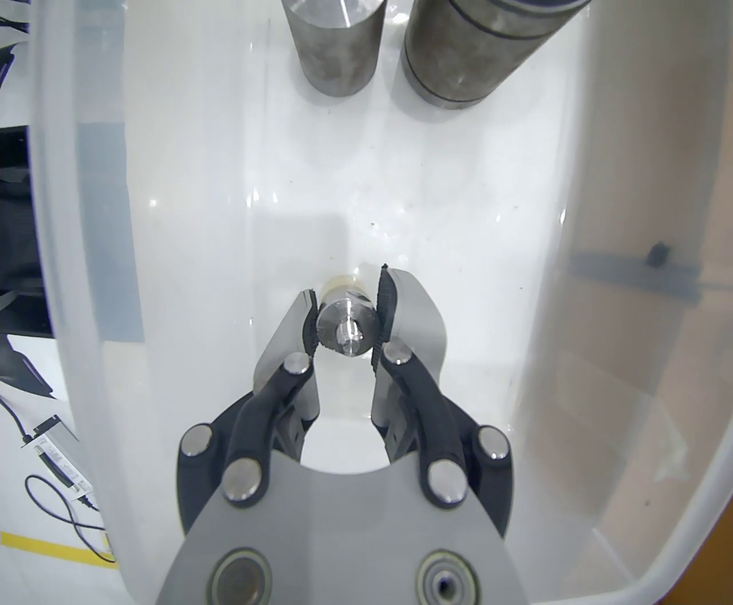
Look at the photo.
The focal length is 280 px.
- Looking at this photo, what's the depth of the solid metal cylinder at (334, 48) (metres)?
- Looks like 0.095 m.
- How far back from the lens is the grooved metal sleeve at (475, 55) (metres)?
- I'd estimate 0.088 m.
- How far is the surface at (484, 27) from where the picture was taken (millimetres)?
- I'd say 75 mm.
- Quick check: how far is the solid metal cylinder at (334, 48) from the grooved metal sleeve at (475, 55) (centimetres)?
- Around 4.9 cm.
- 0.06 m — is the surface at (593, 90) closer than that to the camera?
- no
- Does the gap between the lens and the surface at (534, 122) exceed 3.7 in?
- yes
